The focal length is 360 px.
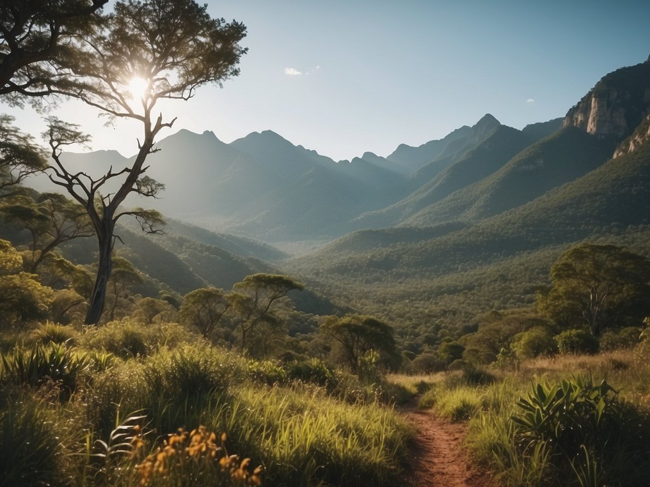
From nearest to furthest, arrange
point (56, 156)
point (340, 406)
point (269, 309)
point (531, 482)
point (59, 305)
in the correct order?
point (531, 482) → point (340, 406) → point (56, 156) → point (59, 305) → point (269, 309)

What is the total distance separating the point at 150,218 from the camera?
13.2 metres

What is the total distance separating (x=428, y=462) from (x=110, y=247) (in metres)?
10.5

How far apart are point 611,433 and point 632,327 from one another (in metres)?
26.2

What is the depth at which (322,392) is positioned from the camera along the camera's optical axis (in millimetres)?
5917

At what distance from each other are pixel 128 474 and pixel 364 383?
22.7ft

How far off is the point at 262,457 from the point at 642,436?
369cm

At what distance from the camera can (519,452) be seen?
367 centimetres

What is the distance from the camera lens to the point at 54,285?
1352 inches

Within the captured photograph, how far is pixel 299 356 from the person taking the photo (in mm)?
27893

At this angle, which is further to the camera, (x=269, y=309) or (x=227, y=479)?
(x=269, y=309)

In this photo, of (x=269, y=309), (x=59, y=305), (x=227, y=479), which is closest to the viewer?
(x=227, y=479)

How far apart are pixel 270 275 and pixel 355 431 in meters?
25.5

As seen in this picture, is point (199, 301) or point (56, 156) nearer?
point (56, 156)

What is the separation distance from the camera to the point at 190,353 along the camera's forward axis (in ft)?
15.0

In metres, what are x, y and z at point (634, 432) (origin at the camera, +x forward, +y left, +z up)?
(3.68, -3.03, -1.87)

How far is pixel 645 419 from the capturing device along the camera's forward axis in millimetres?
3912

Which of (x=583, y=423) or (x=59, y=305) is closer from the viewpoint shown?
(x=583, y=423)

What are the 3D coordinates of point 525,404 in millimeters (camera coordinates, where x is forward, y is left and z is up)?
(4048, -2188, -1786)

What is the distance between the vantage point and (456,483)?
373 cm

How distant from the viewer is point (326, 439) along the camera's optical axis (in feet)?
11.0

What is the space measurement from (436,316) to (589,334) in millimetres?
65277

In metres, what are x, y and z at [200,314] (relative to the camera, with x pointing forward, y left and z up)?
(34.77, 12.52, -7.16)
